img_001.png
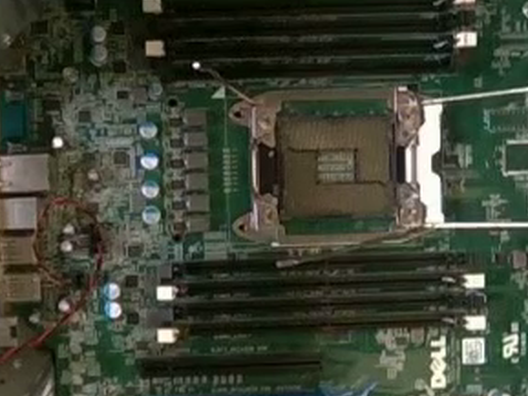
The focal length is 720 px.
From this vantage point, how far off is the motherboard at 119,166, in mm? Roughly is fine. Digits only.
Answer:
353
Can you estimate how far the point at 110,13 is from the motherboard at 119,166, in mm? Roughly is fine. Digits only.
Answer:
76
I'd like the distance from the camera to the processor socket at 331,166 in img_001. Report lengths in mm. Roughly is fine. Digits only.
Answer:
367
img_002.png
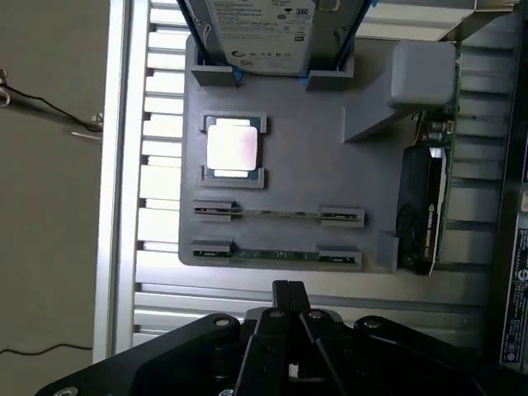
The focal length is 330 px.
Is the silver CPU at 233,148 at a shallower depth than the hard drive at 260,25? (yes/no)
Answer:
No
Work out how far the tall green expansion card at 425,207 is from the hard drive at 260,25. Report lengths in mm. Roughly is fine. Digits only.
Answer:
160
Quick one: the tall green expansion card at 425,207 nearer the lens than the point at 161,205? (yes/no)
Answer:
Yes
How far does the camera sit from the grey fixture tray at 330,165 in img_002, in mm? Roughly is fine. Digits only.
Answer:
290
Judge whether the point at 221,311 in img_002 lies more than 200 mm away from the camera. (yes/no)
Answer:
Yes
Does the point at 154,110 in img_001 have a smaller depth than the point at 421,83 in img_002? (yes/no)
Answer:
No
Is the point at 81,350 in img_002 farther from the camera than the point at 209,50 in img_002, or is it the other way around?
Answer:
point at 81,350 in img_002
